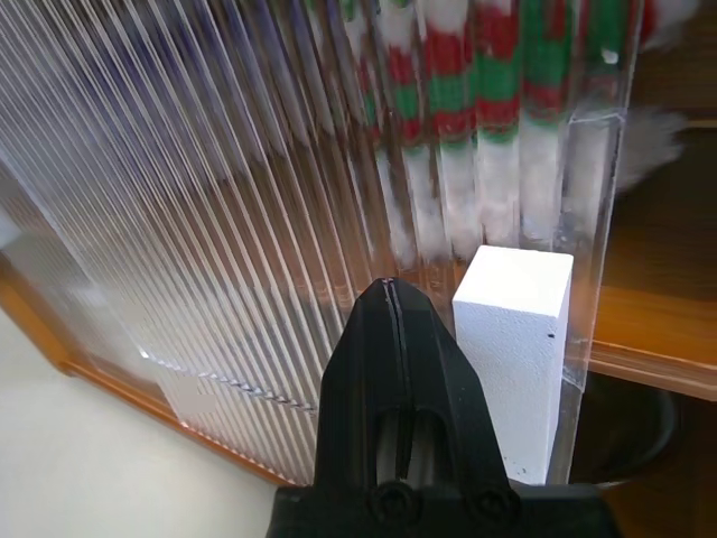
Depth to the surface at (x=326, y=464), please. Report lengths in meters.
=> 0.065 m
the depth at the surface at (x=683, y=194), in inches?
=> 4.0 in
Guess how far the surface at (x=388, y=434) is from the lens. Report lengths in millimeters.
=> 74 mm
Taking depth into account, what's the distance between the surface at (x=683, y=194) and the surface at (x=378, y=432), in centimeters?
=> 9.1 cm
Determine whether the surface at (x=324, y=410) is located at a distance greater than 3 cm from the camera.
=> Yes
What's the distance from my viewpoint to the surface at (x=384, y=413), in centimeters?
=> 7.3 cm
